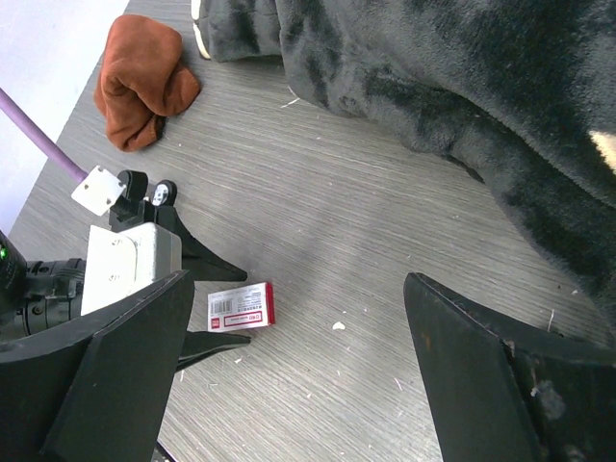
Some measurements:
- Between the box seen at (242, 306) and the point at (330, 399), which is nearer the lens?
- The point at (330, 399)
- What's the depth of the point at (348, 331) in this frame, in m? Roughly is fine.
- Around 0.31 meters
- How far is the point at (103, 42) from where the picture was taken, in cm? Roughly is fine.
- Around 66 centimeters
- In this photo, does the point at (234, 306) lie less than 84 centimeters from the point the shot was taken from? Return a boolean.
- True
